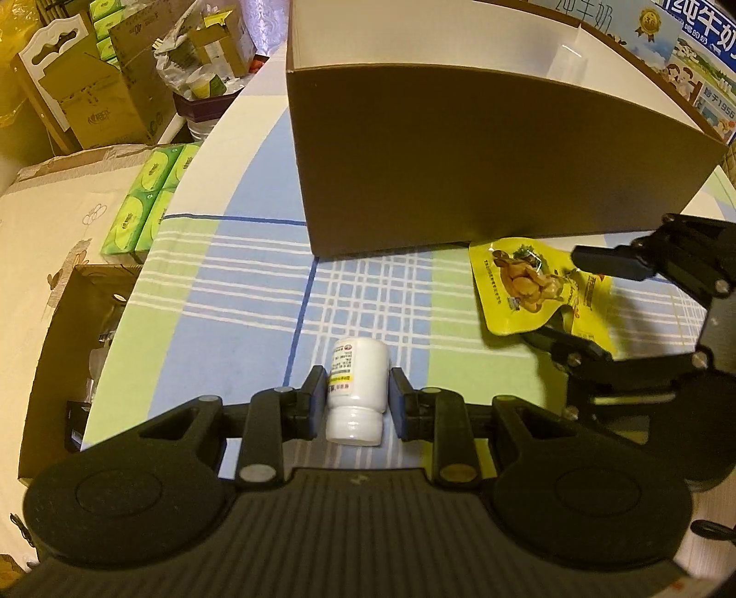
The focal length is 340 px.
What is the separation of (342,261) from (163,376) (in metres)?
0.127

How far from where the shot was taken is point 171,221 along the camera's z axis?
8.86 inches

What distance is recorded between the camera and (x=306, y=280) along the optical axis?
0.201 metres

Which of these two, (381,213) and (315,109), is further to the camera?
(381,213)

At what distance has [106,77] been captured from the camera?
0.558m

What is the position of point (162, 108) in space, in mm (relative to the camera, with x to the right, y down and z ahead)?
(-589, -550, 793)

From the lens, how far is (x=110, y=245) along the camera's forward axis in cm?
44.2

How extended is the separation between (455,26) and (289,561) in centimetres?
41.3

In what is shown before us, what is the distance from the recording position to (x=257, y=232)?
0.218 m

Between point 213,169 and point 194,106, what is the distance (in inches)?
27.77

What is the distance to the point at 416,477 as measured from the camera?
0.197 feet

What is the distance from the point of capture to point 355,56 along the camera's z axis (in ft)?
0.986

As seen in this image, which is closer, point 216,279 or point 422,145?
point 422,145

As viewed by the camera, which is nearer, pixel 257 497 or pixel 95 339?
pixel 257 497

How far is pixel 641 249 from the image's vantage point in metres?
0.133

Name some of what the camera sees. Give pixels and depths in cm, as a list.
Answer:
- bench (221, 285): 19.8 cm
- white bottle (357, 391): 13.2 cm
- yellow snack pouch (529, 290): 17.5 cm
- tall brown box (483, 161): 15.2 cm

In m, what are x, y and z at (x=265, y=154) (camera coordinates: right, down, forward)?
(-0.077, -0.113, 0.259)

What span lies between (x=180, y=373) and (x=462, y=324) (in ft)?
0.528
